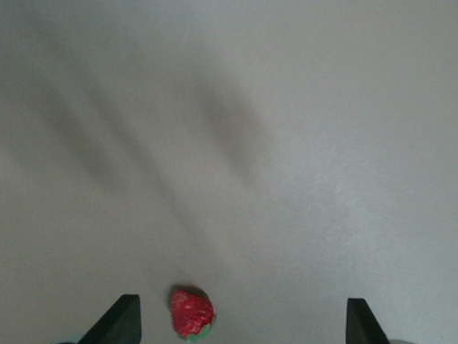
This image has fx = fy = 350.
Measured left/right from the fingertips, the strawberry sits 41mm left.
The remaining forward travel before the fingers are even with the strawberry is 80mm.
